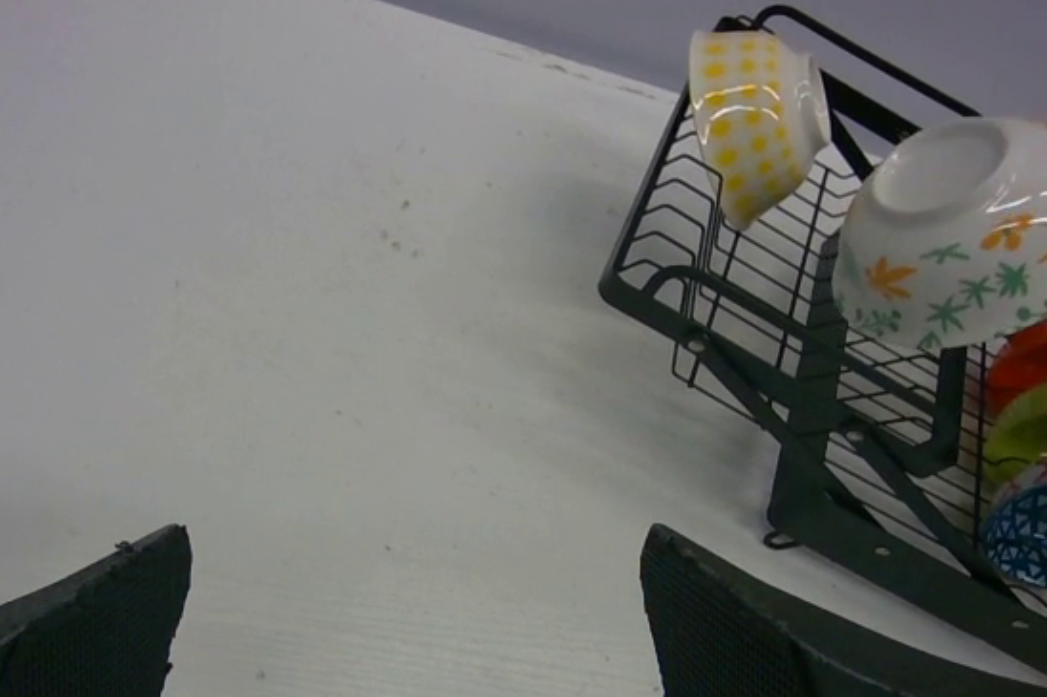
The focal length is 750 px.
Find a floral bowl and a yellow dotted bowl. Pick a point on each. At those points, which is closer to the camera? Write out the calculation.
Floral bowl: pixel (942, 237), depth: about 31.8 cm
Yellow dotted bowl: pixel (761, 109), depth: about 40.5 cm
Comparison: 31.8 < 40.5
Answer: floral bowl
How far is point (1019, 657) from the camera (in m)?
0.448
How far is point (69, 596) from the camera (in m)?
0.102
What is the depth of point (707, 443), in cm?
50.4
